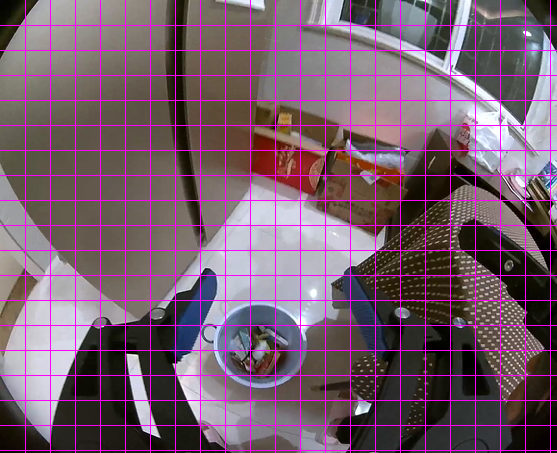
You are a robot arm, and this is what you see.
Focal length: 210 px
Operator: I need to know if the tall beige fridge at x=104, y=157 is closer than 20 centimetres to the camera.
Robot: no
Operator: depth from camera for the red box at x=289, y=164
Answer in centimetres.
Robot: 121.2
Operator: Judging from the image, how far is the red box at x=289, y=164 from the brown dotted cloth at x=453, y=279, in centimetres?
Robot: 110.2
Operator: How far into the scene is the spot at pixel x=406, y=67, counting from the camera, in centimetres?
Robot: 76.0
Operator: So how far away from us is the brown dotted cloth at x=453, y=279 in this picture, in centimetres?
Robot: 18.3
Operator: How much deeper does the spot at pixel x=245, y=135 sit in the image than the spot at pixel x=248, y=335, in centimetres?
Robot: 23.0
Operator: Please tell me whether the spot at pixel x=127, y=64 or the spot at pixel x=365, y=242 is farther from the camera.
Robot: spot at pixel x=365, y=242
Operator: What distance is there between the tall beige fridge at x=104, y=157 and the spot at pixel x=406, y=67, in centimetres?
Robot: 126.6
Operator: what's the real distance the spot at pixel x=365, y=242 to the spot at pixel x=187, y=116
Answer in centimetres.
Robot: 104.1
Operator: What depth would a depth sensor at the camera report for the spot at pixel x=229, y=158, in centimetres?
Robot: 86.0
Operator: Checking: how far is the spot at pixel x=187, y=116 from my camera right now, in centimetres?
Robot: 50.8
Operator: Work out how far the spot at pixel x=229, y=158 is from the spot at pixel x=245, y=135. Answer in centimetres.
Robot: 14.1
